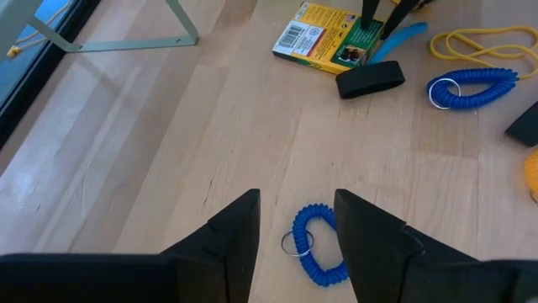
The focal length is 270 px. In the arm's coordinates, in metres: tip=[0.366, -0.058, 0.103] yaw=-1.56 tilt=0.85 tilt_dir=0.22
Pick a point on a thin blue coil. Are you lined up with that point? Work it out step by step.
Thin blue coil: pixel (328, 277)
Where the gripper would land if lowered vertically: (319, 245)
Offset right in the picture ≈ 0.005 m
Offset up in the picture ≈ -0.023 m
Picture right, in the arm's axes = (cos(yaw), sin(yaw)) = (cos(-1.56), sin(-1.56)) = (0.011, -1.000)
Picture up, in the arm's axes = (-sin(yaw), cos(yaw)) = (1.000, 0.011)
Move = offset right × picture right + offset up × picture up = 0.005 × (0.011, -1.000) + (-0.023) × (1.000, 0.011) = (-0.023, -0.005) m
Target = tip + move = (0.366, -0.058) + (-0.023, -0.005) = (0.343, -0.063) m
Length of the move = √((-0.023)² + (-0.005)²) = 0.024 m
Lined up (within 0.02 m)? 0.024 ≥ 0.02, so no
